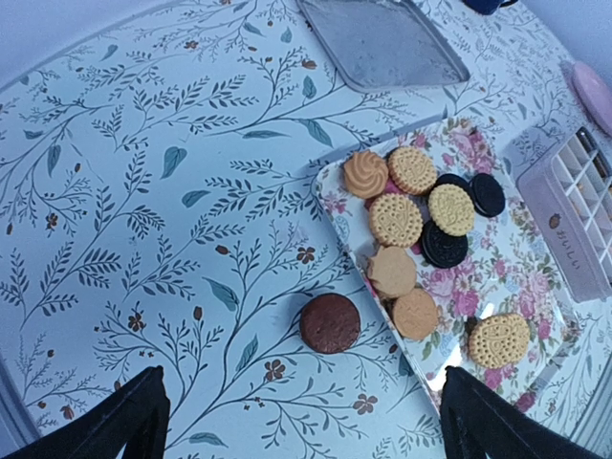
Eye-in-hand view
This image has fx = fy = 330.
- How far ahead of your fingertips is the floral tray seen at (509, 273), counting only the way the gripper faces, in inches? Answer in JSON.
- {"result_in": 6.8}
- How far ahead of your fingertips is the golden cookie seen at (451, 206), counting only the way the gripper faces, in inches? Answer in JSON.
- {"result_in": 7.2}
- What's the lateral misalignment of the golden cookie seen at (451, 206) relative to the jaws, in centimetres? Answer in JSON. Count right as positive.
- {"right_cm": 12.8}
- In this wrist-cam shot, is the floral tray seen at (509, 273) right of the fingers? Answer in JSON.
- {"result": true}
